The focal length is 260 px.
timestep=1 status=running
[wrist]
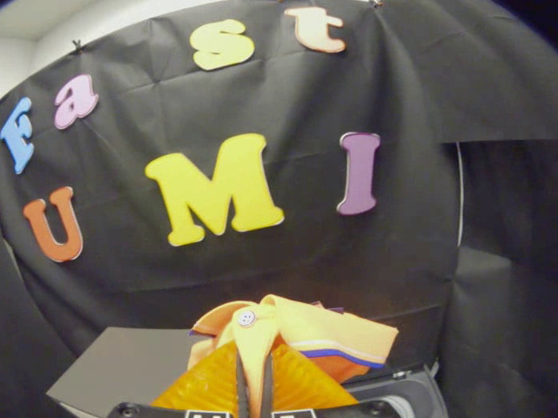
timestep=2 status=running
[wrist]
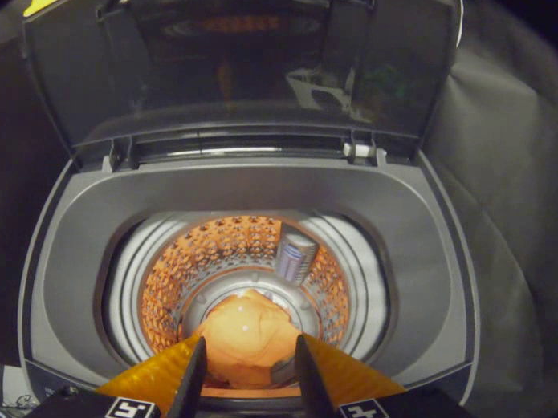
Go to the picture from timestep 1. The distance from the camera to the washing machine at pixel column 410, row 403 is 38.1 cm.
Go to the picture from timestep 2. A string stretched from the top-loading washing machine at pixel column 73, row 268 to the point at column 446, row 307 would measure 30.6 cm.
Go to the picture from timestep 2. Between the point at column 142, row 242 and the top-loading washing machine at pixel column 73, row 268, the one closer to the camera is the top-loading washing machine at pixel column 73, row 268.
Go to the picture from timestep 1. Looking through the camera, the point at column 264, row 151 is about 67.4 cm away.
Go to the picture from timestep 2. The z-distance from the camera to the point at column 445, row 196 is 19.2 cm.
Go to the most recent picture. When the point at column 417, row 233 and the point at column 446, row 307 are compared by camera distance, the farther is the point at column 417, row 233.
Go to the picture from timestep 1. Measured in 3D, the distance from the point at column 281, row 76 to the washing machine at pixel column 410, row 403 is 104.2 cm.
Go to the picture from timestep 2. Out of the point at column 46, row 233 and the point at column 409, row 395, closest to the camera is the point at column 409, row 395.
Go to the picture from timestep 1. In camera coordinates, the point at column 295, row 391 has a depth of 7.8 cm.
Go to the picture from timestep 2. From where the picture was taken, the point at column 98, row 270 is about 19.4 cm away.
